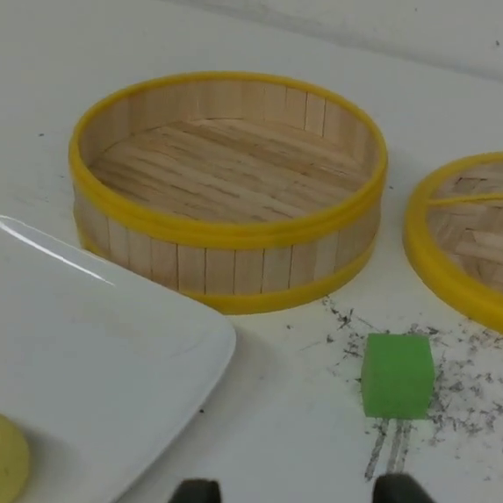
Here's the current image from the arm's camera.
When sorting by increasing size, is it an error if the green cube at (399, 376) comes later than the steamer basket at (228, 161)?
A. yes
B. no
A. yes
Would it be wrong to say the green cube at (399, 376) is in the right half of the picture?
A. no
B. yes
A. no
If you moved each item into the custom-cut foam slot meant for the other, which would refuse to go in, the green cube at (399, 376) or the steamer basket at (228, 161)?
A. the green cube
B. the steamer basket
B. the steamer basket
